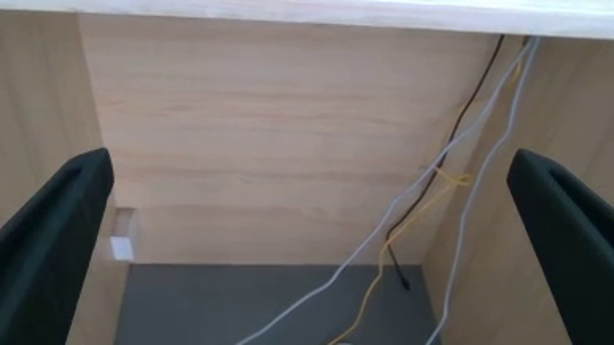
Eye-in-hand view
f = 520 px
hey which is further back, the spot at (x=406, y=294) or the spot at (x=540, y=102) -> the spot at (x=406, y=294)
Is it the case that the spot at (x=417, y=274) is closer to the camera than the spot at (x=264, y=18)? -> no
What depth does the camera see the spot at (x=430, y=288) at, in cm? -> 129.3 cm
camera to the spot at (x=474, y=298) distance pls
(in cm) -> 109.0 cm
